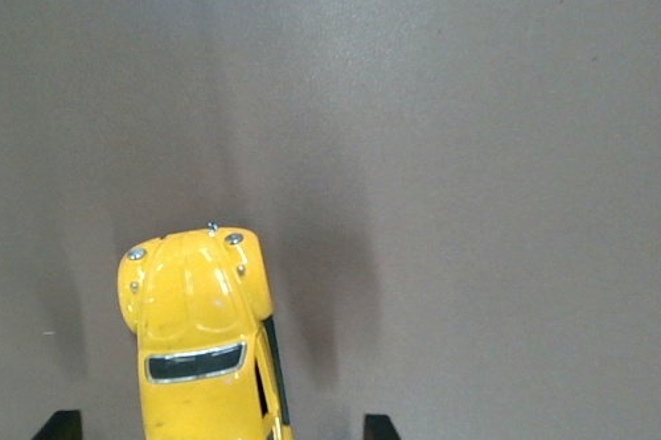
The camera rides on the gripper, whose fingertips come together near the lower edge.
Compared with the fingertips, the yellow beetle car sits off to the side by 1.0 cm left.
